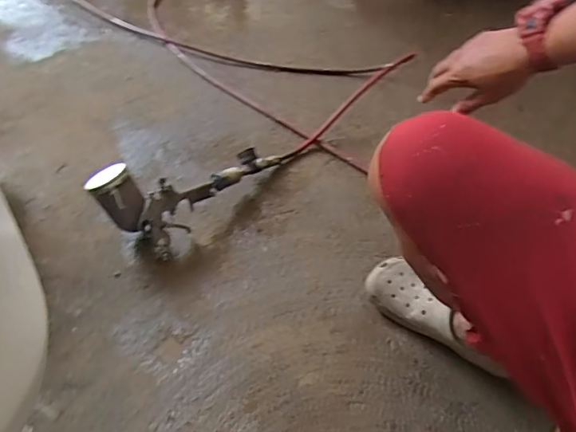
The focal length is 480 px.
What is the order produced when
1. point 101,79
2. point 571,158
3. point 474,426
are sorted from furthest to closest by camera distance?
point 571,158, point 101,79, point 474,426

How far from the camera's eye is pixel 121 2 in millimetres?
1622

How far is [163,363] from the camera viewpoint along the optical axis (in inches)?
30.29

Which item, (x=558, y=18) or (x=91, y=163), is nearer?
(x=558, y=18)

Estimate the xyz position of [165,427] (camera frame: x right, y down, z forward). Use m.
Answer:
(-0.182, 0.314, 0.709)

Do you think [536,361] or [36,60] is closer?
[536,361]

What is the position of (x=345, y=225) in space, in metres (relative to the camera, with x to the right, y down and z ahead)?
(0.119, 0.019, 0.986)

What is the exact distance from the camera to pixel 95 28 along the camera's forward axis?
56.53 inches

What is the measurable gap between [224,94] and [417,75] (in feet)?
1.71

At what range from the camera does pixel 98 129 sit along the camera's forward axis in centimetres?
112.5

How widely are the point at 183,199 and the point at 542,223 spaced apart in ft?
2.22

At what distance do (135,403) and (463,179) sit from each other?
1.947 feet

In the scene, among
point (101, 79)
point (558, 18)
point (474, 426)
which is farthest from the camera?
point (101, 79)

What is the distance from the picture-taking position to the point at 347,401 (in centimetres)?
74.6

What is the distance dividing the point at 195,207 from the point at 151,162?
0.19m

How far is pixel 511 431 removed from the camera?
0.73m

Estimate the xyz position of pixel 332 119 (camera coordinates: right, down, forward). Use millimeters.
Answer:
(108, -237, 1167)

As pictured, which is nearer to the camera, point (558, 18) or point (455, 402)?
point (558, 18)

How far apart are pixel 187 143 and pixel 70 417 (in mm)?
630

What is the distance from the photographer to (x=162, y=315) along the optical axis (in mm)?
826

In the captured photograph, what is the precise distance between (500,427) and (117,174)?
75.2cm

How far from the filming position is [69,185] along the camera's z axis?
3.328 ft

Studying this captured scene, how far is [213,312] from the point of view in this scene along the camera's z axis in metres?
0.84
